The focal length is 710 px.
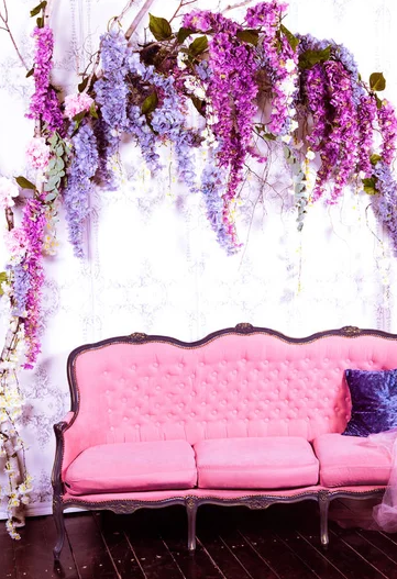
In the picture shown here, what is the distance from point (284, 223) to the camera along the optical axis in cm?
443

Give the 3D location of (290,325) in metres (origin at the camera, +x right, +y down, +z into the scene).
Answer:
(0.58, 0.23, 4.49)

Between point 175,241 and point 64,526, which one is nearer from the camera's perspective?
point 64,526

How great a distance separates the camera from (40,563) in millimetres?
3529

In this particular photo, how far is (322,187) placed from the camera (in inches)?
171

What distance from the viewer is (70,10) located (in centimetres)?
412

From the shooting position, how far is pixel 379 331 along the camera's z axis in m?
4.25

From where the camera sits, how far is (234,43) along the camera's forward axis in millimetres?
3965

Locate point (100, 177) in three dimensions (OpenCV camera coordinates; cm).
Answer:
(-57, -66, 416)

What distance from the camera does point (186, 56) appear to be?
3.98m

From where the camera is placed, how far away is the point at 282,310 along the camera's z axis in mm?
4475

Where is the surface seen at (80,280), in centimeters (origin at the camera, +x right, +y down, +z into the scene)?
(-70, -5, 422)

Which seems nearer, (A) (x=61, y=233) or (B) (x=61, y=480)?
(B) (x=61, y=480)

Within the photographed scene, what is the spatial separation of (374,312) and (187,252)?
1288 millimetres

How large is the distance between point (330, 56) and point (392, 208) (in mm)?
1005

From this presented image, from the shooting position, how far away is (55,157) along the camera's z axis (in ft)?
12.8

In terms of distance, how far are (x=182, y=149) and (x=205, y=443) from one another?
167 cm

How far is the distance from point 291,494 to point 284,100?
218 centimetres

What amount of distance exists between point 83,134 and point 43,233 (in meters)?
0.61

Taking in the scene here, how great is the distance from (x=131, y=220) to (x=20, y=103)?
916 mm

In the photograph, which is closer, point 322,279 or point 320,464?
point 320,464
